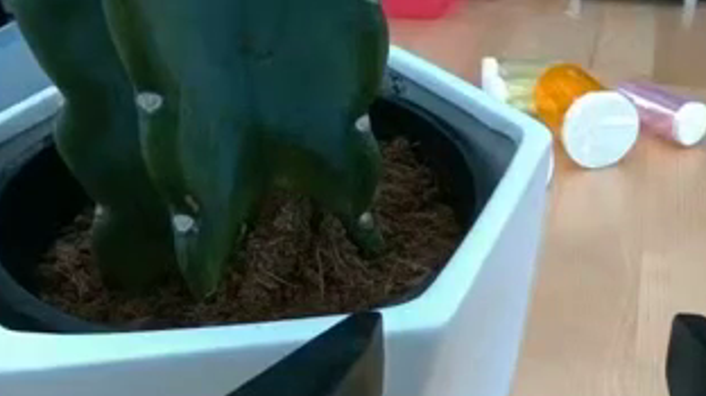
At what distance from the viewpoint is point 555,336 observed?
311 millimetres

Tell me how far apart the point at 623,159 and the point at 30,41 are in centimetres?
36.9

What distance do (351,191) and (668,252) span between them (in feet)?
0.854

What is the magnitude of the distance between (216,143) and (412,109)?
2.98 inches

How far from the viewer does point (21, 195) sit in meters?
0.175

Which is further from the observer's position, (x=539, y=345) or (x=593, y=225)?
(x=593, y=225)

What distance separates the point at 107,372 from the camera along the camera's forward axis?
113 mm

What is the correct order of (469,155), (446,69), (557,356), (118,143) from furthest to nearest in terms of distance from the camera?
(446,69) > (557,356) > (469,155) > (118,143)

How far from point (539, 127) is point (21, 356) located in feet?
0.385

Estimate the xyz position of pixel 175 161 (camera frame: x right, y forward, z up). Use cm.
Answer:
(-2.9, 12.8, 0.6)

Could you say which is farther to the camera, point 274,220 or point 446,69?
point 446,69

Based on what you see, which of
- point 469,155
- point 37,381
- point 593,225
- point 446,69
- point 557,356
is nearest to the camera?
point 37,381

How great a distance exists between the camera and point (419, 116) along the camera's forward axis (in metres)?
0.194

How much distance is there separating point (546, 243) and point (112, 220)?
256 mm

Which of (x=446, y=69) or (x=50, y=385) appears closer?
(x=50, y=385)

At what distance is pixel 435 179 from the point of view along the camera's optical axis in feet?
0.607

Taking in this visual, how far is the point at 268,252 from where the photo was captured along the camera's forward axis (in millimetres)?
153

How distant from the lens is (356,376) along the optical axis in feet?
0.293

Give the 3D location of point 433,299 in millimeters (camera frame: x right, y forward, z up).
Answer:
(13, 118, -17)

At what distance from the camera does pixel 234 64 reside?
0.132 m

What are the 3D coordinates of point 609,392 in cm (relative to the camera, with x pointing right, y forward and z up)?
(10.4, 28.2, -7.9)

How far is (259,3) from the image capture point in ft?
0.421

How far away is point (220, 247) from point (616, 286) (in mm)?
247
